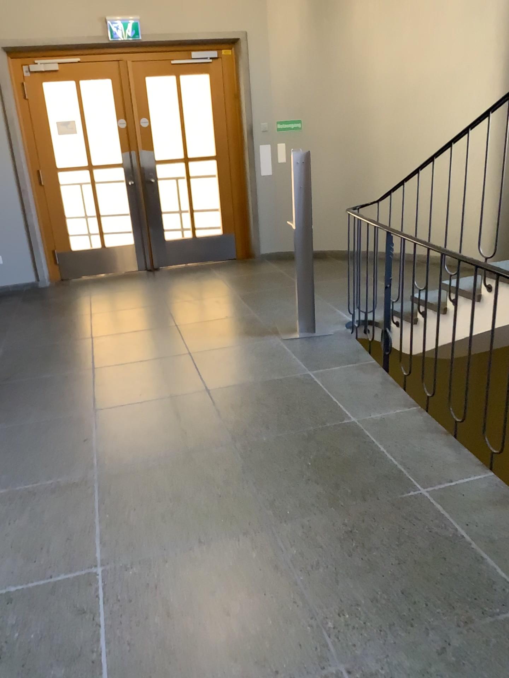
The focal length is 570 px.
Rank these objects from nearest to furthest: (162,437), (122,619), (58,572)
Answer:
(122,619) → (58,572) → (162,437)

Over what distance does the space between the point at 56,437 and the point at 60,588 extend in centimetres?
115

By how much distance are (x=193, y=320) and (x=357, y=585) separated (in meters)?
3.13

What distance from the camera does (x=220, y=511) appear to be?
243 cm

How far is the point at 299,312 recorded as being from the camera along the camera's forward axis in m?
4.32

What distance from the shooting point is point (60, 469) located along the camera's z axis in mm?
2795

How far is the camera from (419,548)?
215 cm

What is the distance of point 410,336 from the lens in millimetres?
3344

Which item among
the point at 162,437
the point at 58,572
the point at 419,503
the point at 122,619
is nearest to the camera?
the point at 122,619

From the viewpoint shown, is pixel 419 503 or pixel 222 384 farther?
pixel 222 384

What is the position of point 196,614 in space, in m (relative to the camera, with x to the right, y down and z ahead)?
(-0.19, 0.95, 1.91)

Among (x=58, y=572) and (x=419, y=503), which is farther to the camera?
(x=419, y=503)

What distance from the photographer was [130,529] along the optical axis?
2.34 metres

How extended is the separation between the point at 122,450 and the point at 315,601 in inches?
54.0

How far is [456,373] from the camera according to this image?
9.28 feet

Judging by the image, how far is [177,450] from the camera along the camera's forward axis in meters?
2.91

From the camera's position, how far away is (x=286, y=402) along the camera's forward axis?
3.34 m

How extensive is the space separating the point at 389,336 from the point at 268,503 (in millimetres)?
1538

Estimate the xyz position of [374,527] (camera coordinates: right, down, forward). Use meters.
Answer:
(0.48, 0.78, 2.27)

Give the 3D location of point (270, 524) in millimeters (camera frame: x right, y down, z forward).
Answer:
(70, 790, 2326)

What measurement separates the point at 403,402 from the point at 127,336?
2.33m

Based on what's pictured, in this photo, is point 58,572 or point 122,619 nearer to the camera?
point 122,619

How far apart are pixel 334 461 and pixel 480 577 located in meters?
0.87
